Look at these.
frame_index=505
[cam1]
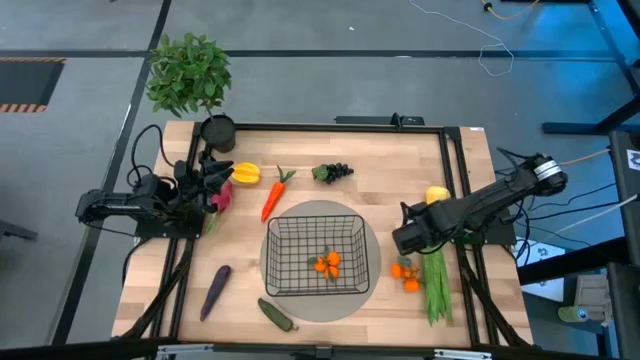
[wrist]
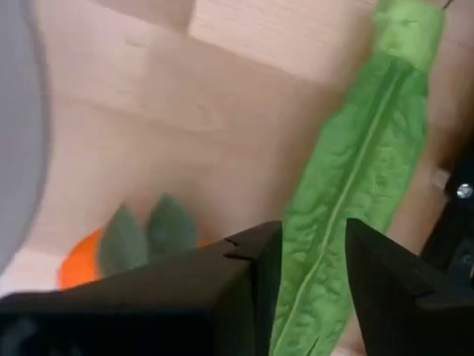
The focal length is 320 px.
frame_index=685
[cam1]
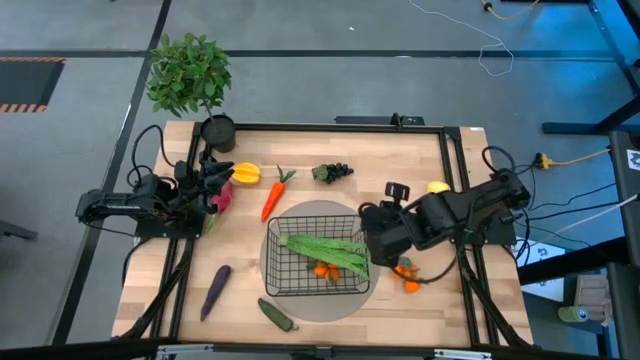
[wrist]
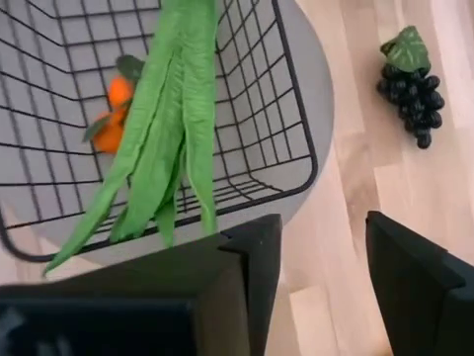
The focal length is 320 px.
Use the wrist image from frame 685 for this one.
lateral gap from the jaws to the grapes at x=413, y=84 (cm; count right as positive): +15
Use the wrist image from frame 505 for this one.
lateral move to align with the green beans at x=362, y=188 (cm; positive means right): +3
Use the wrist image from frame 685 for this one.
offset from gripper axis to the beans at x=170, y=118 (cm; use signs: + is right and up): [-10, +1]
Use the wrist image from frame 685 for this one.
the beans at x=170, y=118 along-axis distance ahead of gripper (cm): 15
